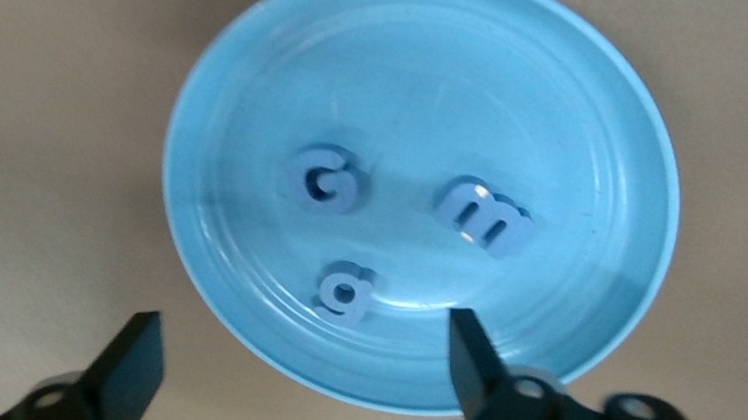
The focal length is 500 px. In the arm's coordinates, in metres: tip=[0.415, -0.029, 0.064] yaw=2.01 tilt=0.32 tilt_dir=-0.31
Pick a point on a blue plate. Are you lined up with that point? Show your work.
Blue plate: at (436, 76)
Going straight down, the gripper lands at: (343, 226)
Offset right in the picture ≈ 0.037 m
Offset up in the picture ≈ 0.069 m
Picture right, in the arm's axes = (cos(yaw), sin(yaw)) = (cos(2.01), sin(2.01)) = (-0.425, 0.905)
Picture up, in the arm's axes = (-sin(yaw), cos(yaw)) = (-0.905, -0.425)
Move = offset right * picture right + offset up * picture up = 0.037 * (-0.425, 0.905) + 0.069 * (-0.905, -0.425) = (-0.078, 0.004) m
New position = tip + move = (0.415, -0.029) + (-0.078, 0.004) = (0.337, -0.025) m
Distance to move = sqrt((-0.078)^2 + 0.004^2) = 0.078 m
Lined up (within 0.02 m)? 0.078 >= 0.02, so no
